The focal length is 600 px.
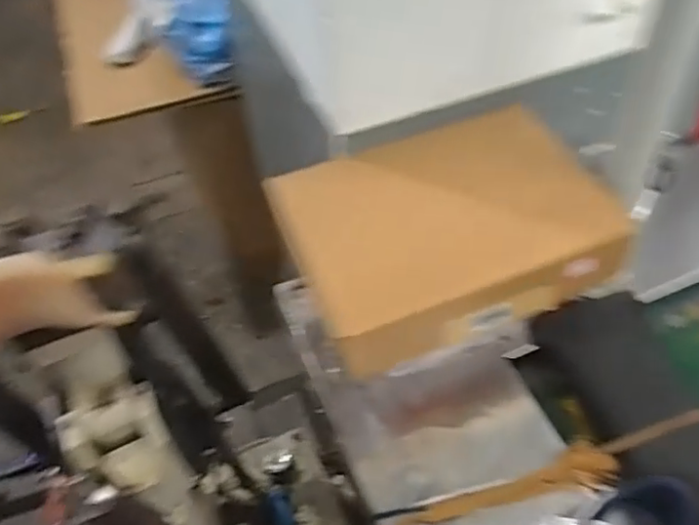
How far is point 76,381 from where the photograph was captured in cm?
69.7

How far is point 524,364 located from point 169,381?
1.598 ft

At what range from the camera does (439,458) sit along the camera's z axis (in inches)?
29.94

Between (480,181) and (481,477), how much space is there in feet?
1.19

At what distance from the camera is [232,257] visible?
1800 millimetres

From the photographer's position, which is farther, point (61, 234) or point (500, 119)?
point (500, 119)

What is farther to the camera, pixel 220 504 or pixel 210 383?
pixel 220 504

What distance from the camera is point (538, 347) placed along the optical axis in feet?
2.65

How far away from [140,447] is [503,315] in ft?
1.44

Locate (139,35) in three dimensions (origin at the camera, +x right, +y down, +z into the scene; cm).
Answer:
(-49.1, -53.2, 143.7)

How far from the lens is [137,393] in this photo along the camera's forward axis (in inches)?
27.46

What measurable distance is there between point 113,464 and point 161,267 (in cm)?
24.4

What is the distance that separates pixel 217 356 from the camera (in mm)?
909

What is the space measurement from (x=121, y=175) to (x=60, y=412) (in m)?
1.65

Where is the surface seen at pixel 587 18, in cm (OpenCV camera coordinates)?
(29.7, -30.5, 73.9)

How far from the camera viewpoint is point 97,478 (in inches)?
20.48

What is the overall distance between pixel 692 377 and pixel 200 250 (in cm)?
154.2

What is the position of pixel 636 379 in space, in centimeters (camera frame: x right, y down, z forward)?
(39.2, 15.9, 80.7)

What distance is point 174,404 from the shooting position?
0.84 m

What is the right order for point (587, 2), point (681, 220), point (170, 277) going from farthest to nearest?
1. point (681, 220)
2. point (587, 2)
3. point (170, 277)

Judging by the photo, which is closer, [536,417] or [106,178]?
[536,417]

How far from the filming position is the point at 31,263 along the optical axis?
46.9 centimetres

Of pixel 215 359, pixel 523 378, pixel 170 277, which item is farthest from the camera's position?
pixel 215 359
